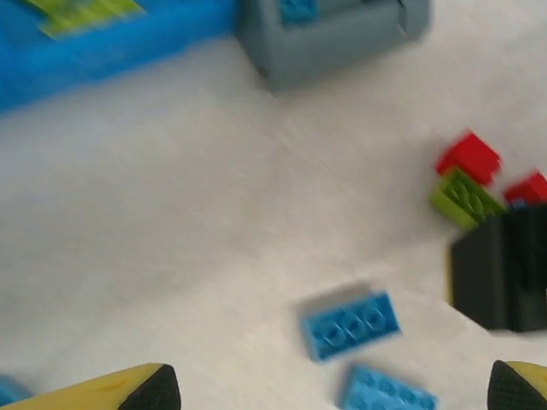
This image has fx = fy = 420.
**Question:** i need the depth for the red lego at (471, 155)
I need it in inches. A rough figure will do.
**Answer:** It's roughly 14 in from the lens.

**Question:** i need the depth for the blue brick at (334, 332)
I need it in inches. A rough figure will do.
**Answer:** It's roughly 11 in from the lens.

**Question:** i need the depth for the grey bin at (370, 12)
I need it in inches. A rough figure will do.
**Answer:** It's roughly 12 in from the lens.

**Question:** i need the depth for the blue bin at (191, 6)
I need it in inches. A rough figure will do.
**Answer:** It's roughly 11 in from the lens.

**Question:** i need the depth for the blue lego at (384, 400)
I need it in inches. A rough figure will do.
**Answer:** It's roughly 11 in from the lens.

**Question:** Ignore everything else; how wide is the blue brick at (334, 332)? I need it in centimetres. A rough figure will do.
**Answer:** That'd be about 3 cm.

